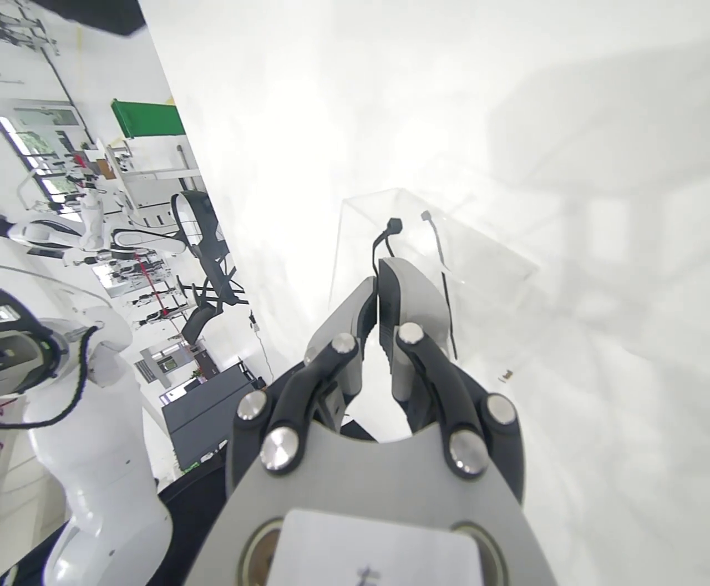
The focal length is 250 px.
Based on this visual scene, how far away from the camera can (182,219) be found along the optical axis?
7.715 feet

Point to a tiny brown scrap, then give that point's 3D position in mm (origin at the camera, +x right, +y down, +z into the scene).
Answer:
(506, 376), at (78, 62, 148)

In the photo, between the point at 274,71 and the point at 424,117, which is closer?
the point at 424,117

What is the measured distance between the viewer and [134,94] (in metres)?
2.693

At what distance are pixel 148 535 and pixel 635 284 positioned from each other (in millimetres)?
631

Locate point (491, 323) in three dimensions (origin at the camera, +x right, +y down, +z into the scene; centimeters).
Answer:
(6.7, 2.9, 14.2)

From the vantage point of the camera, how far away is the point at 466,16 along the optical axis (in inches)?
3.89

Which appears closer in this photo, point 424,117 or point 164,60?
point 424,117

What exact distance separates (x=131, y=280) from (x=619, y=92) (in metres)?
7.410

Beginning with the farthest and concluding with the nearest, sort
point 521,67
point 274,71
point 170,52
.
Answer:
point 170,52 > point 274,71 > point 521,67

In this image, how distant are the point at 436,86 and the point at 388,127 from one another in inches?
1.32

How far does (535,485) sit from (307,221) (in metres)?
0.267

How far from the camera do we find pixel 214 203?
40.6cm

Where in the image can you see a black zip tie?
[388, 230]

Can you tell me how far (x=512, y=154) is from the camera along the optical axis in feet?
0.344

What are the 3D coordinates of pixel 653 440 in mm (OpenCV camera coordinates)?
(121, 73, 107)

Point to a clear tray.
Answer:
(488,244)

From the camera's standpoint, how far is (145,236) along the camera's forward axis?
2199 millimetres

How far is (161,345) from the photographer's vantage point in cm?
572.2

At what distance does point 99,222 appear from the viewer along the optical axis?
73.88 inches
